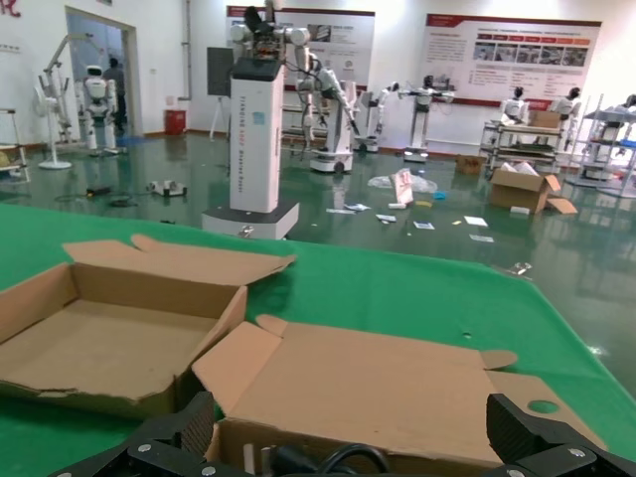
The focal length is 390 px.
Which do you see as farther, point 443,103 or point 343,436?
point 443,103

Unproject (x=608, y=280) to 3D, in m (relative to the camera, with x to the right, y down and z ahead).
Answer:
(2.080, 0.288, 2.776)

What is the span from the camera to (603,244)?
3.54 metres

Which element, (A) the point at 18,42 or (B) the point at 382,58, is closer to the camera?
(A) the point at 18,42

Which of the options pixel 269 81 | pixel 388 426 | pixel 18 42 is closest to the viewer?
pixel 388 426

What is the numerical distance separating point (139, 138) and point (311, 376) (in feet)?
25.43

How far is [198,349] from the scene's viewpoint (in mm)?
361

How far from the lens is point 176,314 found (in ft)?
1.68

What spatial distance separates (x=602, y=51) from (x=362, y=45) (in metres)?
3.65

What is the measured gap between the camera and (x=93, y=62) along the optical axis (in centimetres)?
593.6

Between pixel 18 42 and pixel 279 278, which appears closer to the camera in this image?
pixel 279 278

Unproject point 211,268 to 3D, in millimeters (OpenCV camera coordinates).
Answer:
(-167, 43, 598)

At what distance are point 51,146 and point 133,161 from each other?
3.199 feet

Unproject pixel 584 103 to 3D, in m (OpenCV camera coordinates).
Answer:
(4.161, -2.155, 6.052)

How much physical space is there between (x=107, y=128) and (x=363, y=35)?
4278 millimetres

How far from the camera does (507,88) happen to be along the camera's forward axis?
20.464 feet

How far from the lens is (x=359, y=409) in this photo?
32.3cm

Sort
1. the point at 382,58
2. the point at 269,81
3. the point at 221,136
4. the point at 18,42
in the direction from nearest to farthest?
the point at 269,81 → the point at 18,42 → the point at 382,58 → the point at 221,136

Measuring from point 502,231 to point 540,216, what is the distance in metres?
0.96

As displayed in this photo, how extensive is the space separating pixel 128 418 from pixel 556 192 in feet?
19.26

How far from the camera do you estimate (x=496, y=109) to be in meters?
6.36

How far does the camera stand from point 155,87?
6.74 m

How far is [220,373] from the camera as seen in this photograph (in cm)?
33.3
